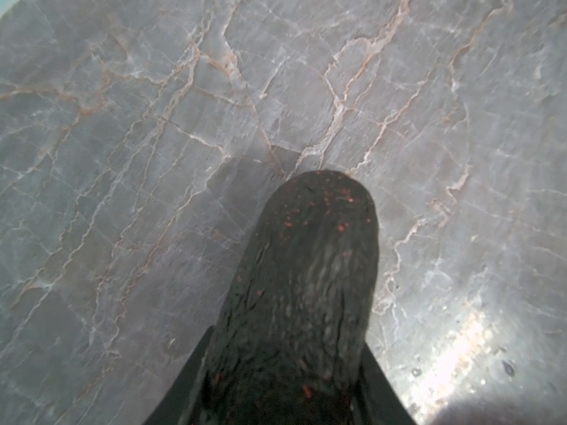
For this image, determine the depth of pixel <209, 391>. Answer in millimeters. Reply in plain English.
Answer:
That's 65 mm.
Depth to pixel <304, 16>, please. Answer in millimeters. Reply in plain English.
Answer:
Close to 121 mm.
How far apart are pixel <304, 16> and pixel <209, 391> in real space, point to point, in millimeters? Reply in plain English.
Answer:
Somewhere around 154 mm.
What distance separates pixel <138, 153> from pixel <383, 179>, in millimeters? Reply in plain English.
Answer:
Around 122 mm.
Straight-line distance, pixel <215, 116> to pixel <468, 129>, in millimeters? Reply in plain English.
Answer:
Roughly 122 mm in a straight line.
